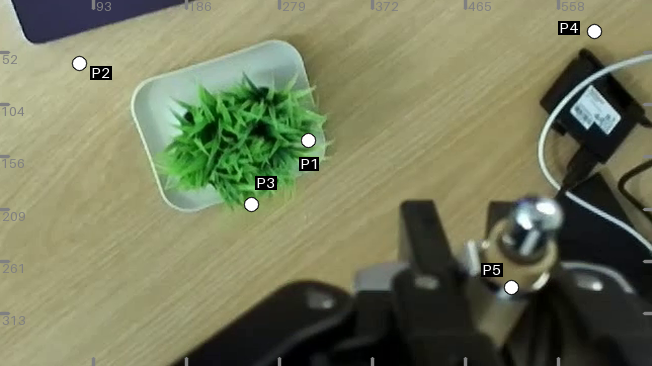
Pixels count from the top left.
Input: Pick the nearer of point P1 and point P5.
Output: point P5
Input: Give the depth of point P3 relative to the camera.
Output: approx. 0.62 m
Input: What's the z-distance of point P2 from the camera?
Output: approx. 0.57 m
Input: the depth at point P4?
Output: approx. 0.66 m
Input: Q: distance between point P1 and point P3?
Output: approx. 0.07 m
